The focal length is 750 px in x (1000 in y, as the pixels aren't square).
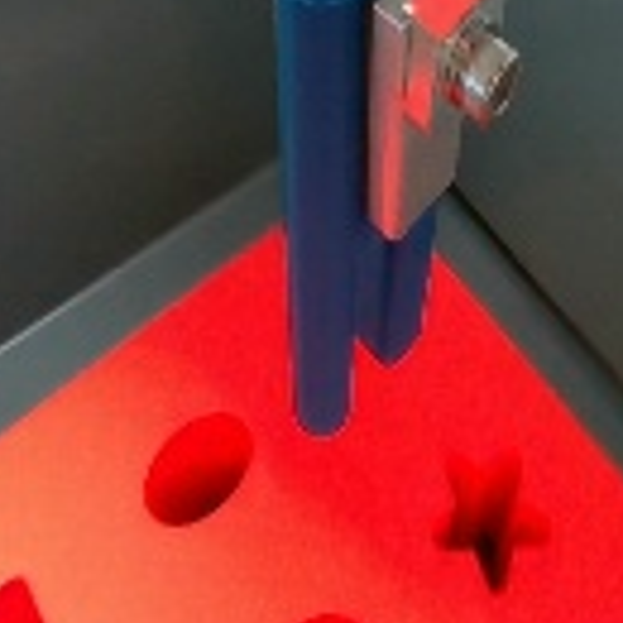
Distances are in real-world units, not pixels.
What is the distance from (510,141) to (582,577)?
0.169 metres

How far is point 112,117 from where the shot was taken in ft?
1.050

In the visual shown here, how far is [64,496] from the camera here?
0.243m

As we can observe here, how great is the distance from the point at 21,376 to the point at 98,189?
6.8 centimetres

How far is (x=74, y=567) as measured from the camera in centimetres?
23.2

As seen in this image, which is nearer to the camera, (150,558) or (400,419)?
(150,558)

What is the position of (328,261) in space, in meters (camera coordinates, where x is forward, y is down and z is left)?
(0.151, -0.008, -0.003)

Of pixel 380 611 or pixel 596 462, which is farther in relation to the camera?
pixel 596 462

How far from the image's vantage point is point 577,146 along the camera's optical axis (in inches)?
12.83

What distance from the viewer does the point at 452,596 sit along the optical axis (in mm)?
227

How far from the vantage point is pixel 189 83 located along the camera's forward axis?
33.5cm

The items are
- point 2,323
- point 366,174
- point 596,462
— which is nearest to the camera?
point 366,174

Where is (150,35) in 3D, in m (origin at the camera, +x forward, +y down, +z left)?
(0.316, -0.088, 0.068)

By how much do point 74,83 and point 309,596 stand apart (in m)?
0.182

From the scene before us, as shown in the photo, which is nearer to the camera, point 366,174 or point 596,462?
point 366,174

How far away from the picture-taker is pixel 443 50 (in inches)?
4.39

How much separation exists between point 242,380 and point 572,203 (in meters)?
0.163

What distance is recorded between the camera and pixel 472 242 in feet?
1.162

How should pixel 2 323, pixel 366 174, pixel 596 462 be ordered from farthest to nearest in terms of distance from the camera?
pixel 2 323 > pixel 596 462 > pixel 366 174

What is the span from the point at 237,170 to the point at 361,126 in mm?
242

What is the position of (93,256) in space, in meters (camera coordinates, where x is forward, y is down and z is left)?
(0.340, -0.019, 0.098)

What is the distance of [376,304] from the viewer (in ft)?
0.598

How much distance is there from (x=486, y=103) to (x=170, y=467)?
0.175 meters
